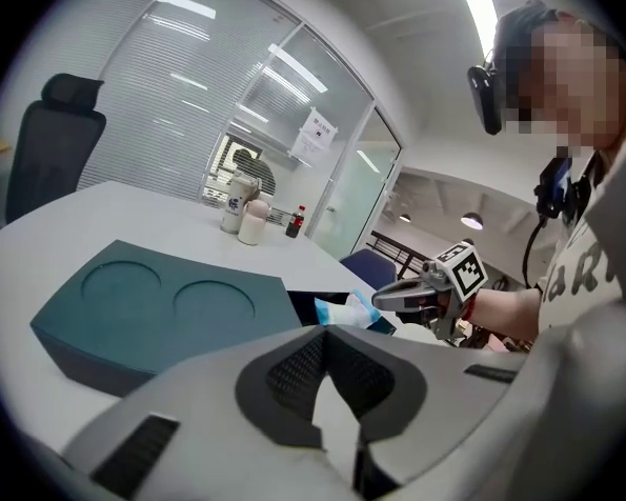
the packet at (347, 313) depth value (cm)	28.1
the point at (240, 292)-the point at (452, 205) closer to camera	point at (240, 292)
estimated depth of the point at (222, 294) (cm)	15.7
